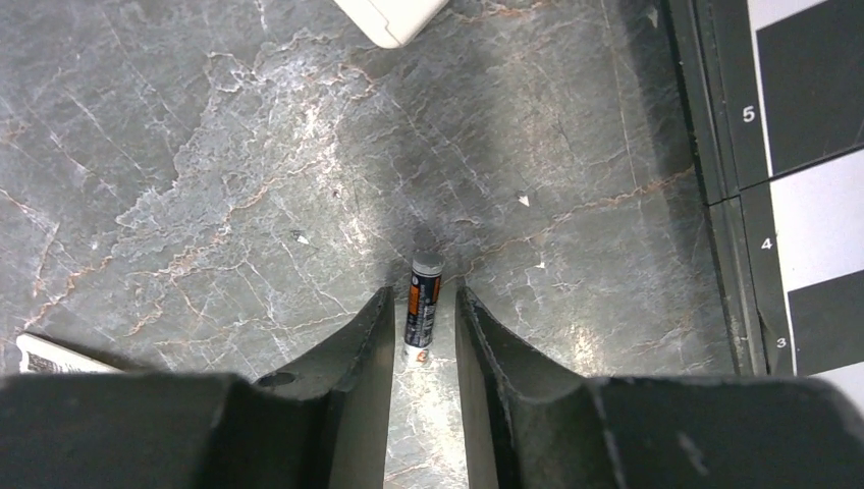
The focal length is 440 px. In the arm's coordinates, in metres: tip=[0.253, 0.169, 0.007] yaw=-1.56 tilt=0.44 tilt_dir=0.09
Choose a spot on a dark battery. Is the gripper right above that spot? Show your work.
Dark battery: pixel (427, 267)
Going straight down, the gripper lands at: (425, 295)
Error right in the picture ~ 0.001 m
Error up in the picture ~ 0.012 m
Picture right, in the arm's axes = (cos(yaw), sin(yaw)) = (cos(-1.56), sin(-1.56)) = (0.011, -1.000)
Picture up, in the arm's axes = (-sin(yaw), cos(yaw)) = (1.000, 0.011)
Move = error right * picture right + error up * picture up = 0.001 * (0.011, -1.000) + 0.012 * (1.000, 0.011) = (0.012, -0.001) m
Goal = tip + move = (0.253, 0.169) + (0.012, -0.001) = (0.265, 0.168) m
Length of the move = sqrt(0.012**2 + (-0.001)**2) = 0.012 m
Lined up (within 0.02 m)? 0.012 < 0.02, so yes
